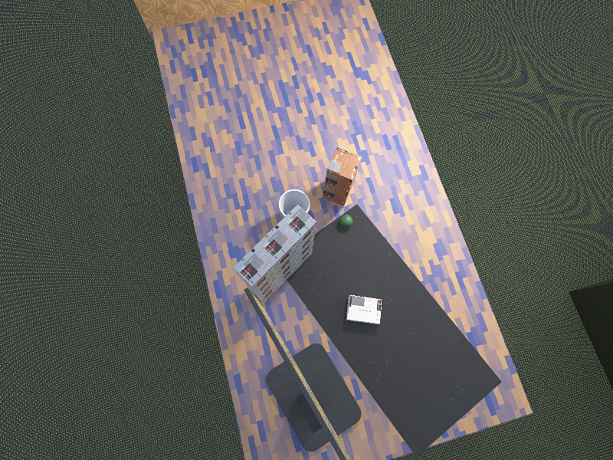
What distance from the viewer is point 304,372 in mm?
1066

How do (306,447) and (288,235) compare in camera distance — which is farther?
(306,447)

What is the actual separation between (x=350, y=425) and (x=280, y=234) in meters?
0.536

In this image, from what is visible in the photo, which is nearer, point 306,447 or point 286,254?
point 286,254

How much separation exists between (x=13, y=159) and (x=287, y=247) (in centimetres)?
176.4

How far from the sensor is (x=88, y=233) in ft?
6.068

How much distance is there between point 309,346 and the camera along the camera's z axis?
108.3 centimetres

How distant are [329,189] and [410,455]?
1.166 m

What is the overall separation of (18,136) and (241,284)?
5.178 feet

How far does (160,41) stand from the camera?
1347 mm

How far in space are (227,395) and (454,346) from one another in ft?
3.224

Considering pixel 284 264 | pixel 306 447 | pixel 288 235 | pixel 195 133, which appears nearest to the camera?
pixel 288 235

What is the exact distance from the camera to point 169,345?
1725mm

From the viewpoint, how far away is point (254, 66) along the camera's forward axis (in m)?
1.327

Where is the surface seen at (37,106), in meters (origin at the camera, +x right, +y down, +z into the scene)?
(-1.313, -0.603, 2.019)

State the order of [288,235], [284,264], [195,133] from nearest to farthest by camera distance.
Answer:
[288,235] < [284,264] < [195,133]

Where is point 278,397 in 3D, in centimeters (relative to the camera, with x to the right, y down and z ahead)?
(-7.1, 42.4, 104.8)

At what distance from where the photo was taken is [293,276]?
1.143 m

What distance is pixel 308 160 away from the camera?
124.0 centimetres

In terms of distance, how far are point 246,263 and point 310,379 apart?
41.0 centimetres

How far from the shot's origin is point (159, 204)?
6.213ft

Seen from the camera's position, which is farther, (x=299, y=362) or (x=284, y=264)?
(x=299, y=362)

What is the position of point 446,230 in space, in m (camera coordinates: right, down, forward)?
(0.401, 0.001, 1.189)
